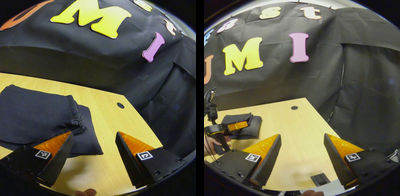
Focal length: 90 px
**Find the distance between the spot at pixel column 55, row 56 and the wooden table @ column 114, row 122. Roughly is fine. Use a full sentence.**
The distance of the spot at pixel column 55, row 56 from the wooden table @ column 114, row 122 is about 415 mm.

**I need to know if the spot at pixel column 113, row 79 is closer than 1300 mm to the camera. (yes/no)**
yes

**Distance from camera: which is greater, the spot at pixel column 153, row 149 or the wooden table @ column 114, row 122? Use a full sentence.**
When the spot at pixel column 153, row 149 and the wooden table @ column 114, row 122 are compared by camera distance, the farther is the wooden table @ column 114, row 122.

